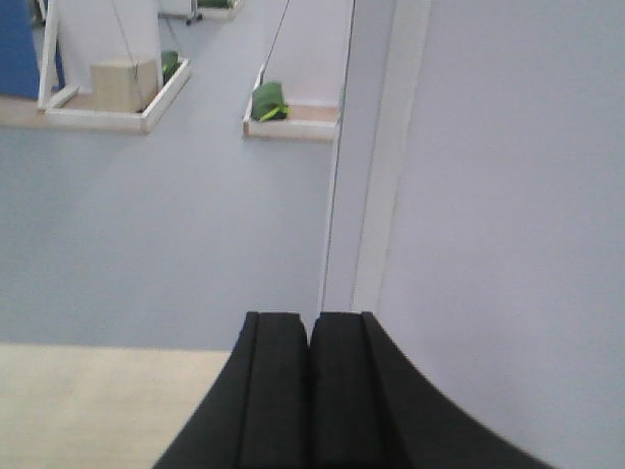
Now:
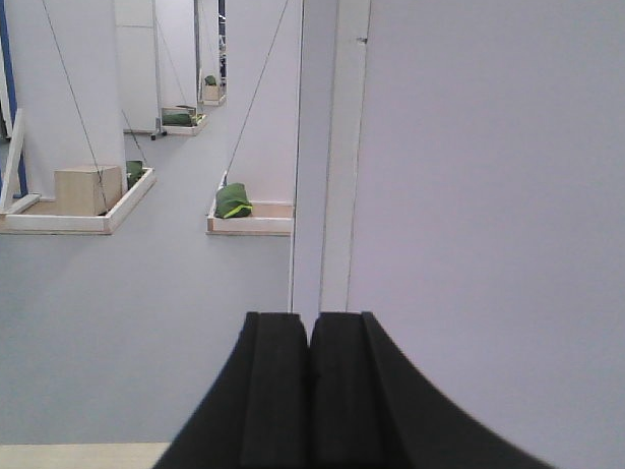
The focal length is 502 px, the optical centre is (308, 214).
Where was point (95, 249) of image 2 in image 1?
[133, 149]
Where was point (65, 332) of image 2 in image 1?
[107, 234]
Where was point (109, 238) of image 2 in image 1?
[146, 138]
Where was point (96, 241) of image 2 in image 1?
[133, 140]
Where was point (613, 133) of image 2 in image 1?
out of view
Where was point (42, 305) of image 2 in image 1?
[84, 206]
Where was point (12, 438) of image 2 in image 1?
[62, 338]
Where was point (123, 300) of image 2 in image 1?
[161, 204]
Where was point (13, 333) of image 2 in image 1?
[59, 233]
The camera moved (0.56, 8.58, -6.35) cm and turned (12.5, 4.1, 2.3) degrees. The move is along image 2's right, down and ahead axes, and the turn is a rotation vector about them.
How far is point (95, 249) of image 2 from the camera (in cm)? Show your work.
Same point in image 1: (133, 149)
Lens distortion: small
With the camera's turn undone = (133, 149) rotated by (-12.5, -4.1, -2.3) degrees = (92, 267)
Parallax in y = 267 - 249 = 18 px
Pixels from centre = 267 - 214 = 53 px
Depth = (focal length · move down - pixels from centre · move ahead) / parallax = (502 · 8.58 - 53 · (-6.35)) / 18 = (4307.16 - (-336.55)) / 18 = 4643.71 / 18 = 258.0 cm
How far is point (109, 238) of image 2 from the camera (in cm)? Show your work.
Same point in image 1: (146, 138)
Lens distortion: small
With the camera's turn undone = (146, 138) rotated by (-12.5, -4.1, -2.3) degrees = (106, 255)
Parallax in y = 255 - 238 = 17 px
Pixels from centre = 255 - 214 = 41 px
Depth = (focal length · move down - pixels from centre · move ahead) / parallax = (502 · 8.58 - 41 · (-6.35)) / 17 = (4307.16 - (-260.35)) / 17 = 4567.51 / 17 = 268.7 cm
